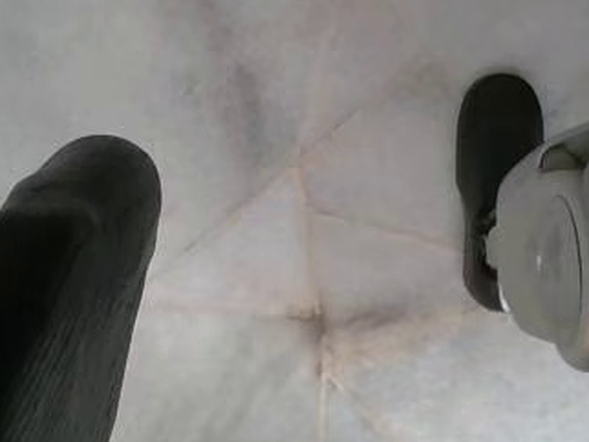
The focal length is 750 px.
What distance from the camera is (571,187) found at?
0.286 meters

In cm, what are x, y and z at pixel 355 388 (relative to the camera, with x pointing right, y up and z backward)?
(5.3, -13.8, -63.7)

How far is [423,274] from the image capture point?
0.610 metres

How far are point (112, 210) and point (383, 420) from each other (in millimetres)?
588

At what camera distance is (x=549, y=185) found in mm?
303

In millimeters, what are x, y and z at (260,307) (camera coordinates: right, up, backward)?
(-27, -71, -634)

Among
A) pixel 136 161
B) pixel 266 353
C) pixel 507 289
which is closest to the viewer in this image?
pixel 136 161

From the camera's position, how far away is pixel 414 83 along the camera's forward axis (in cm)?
57.9

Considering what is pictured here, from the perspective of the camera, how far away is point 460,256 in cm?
60.4

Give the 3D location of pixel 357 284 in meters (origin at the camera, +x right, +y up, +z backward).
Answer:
(0.053, -0.051, -0.619)

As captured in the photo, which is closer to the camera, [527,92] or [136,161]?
[136,161]

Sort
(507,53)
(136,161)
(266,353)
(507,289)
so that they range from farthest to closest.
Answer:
1. (266,353)
2. (507,53)
3. (507,289)
4. (136,161)

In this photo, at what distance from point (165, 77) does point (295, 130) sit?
114mm

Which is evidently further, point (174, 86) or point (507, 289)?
point (174, 86)

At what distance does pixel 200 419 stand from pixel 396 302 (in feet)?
0.640

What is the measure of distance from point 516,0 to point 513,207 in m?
0.274

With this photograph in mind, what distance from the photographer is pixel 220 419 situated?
65.7 centimetres

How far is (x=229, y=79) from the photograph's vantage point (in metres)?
0.598

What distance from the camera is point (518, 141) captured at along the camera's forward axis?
552 millimetres

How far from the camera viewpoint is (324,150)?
600 mm

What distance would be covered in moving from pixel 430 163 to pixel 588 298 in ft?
1.138

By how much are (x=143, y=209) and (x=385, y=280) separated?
1.745 ft
